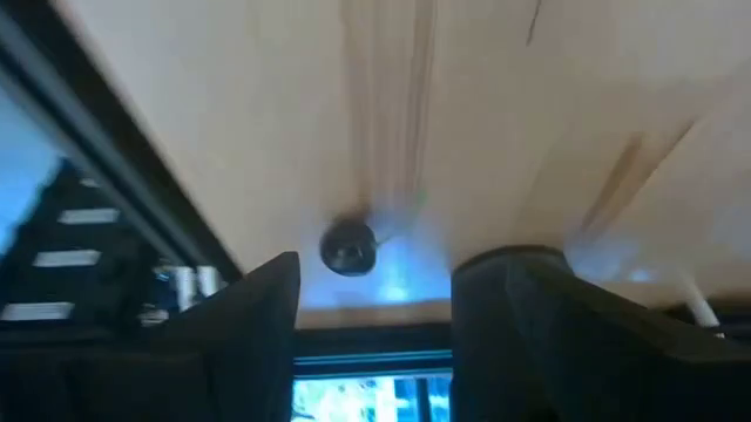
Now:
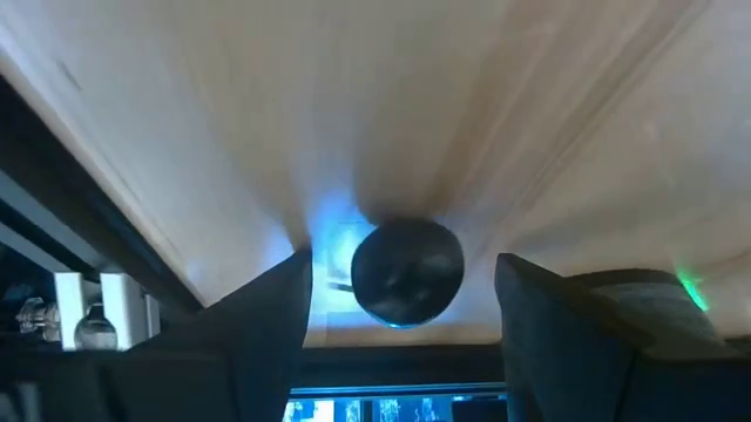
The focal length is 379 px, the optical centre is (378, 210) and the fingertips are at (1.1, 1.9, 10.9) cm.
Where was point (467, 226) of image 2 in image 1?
[391, 220]
